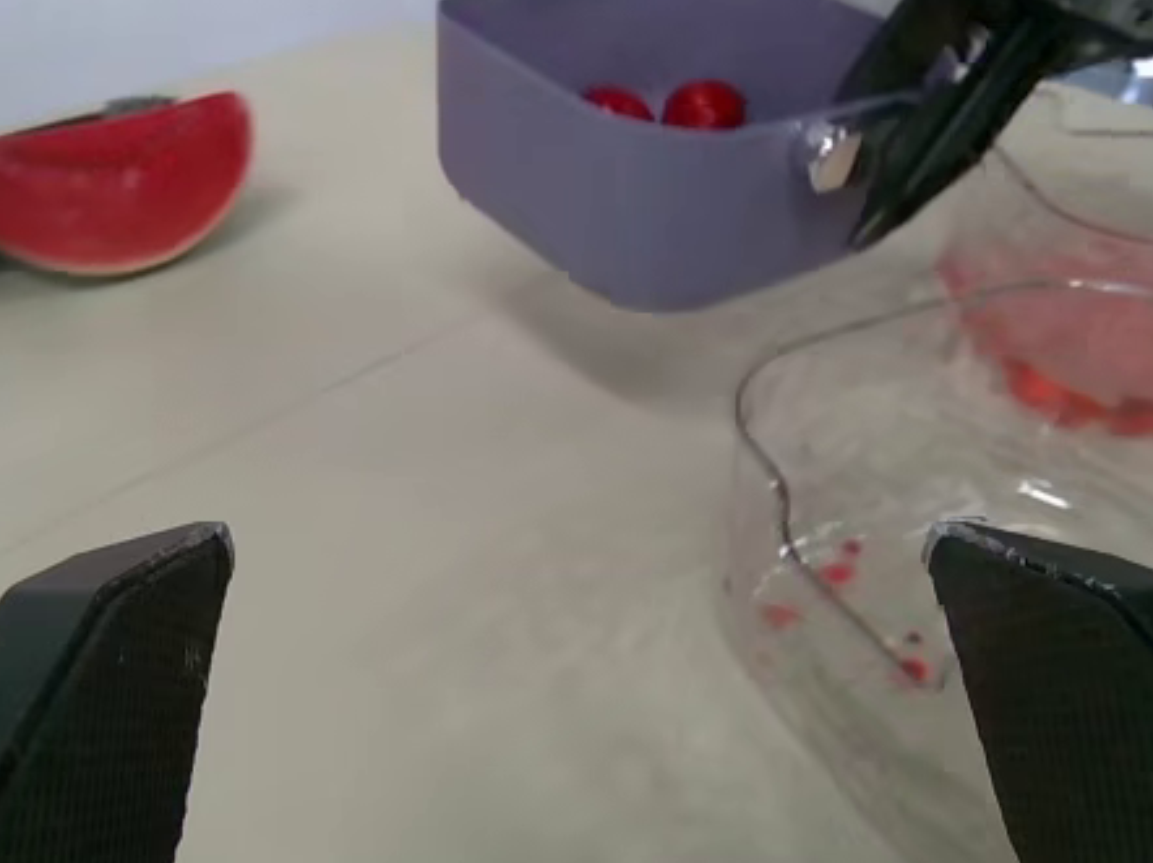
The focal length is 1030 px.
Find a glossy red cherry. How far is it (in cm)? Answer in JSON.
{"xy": [708, 102], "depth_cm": 38.9}
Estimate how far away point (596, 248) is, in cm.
31.4
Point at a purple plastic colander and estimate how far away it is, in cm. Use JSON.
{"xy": [656, 217], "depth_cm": 29.6}
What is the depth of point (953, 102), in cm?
29.0
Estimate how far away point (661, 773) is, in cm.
25.6
